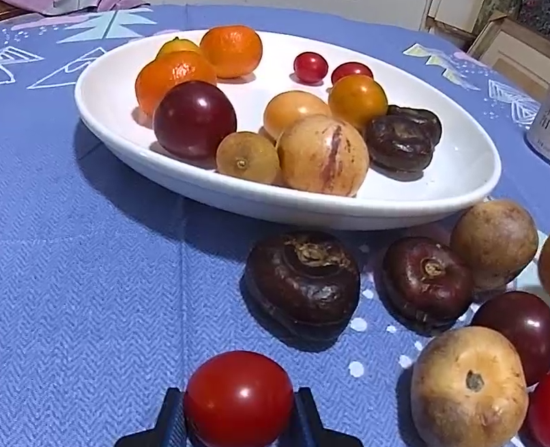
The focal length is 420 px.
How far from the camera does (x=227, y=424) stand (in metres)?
0.10

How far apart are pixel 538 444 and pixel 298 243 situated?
0.13 meters

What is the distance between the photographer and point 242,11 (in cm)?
51.1

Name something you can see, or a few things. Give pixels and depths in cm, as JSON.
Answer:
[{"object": "white oval plate", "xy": [312, 210], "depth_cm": 15.4}, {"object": "red tomato", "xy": [238, 402], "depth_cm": 10.1}, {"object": "plum", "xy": [520, 330], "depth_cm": 13.4}]

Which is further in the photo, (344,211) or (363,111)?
(363,111)

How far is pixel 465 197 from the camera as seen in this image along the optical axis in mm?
173

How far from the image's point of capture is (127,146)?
159 mm

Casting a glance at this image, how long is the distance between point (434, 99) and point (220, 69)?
0.16 metres

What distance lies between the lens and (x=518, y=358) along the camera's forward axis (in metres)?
0.12

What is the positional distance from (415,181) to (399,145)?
2.5 centimetres

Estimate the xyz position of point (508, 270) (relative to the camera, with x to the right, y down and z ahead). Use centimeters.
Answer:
(10.4, 1.6, 16.5)

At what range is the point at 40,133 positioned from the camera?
9.11 inches

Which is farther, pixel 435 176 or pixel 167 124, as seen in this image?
pixel 435 176

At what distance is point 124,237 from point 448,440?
148mm

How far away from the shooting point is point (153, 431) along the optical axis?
0.290 ft

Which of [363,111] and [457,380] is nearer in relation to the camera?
[457,380]

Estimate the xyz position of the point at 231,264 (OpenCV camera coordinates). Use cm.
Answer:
(-1.8, 1.7, 17.2)

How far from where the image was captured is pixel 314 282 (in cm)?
14.3
